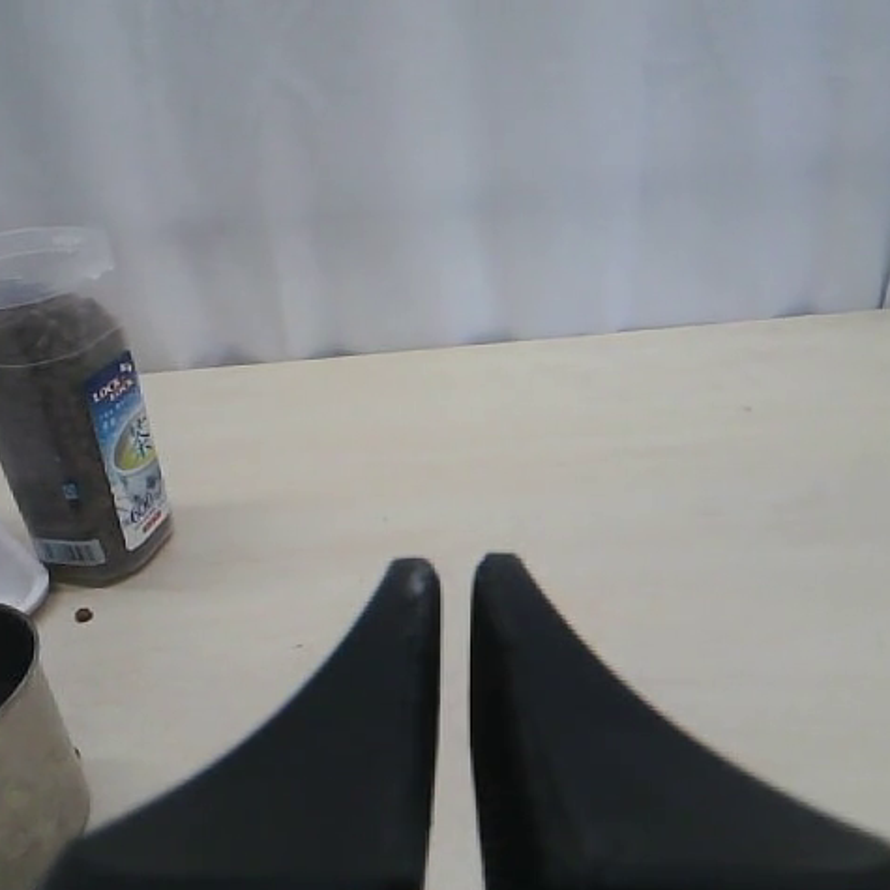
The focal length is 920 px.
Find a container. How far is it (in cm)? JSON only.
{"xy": [40, 347], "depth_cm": 41.3}
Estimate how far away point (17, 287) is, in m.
0.405
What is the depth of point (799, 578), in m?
0.437
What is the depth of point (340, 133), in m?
0.635
